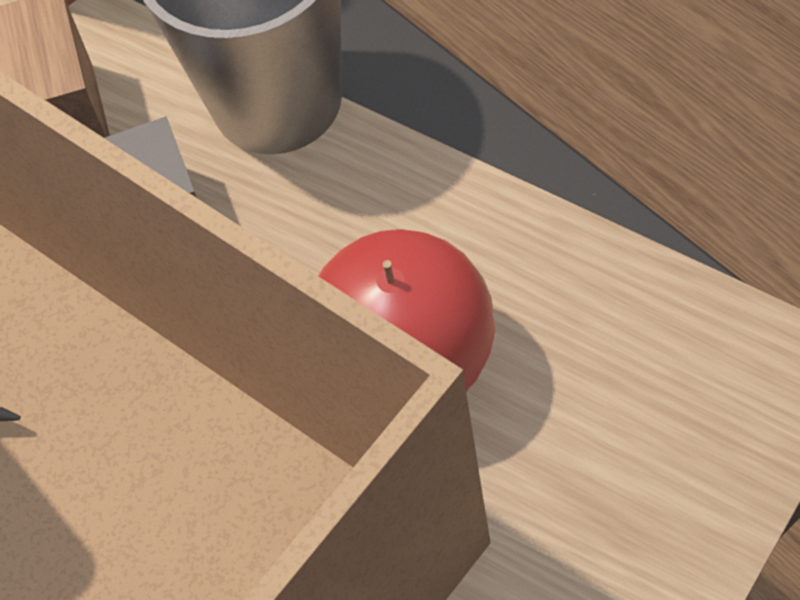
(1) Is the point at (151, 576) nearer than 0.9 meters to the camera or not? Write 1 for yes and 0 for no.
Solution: 1
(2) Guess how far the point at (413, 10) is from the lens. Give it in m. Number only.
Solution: 1.589
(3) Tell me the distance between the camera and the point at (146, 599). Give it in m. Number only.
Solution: 0.578
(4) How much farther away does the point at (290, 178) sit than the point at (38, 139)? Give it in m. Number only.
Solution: 0.111
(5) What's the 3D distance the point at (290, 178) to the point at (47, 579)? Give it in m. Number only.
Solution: 0.164
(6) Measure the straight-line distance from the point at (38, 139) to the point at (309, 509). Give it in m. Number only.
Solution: 0.144
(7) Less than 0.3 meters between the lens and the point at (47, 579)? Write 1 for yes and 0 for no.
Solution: 0
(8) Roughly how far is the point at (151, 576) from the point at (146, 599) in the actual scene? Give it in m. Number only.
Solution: 0.008
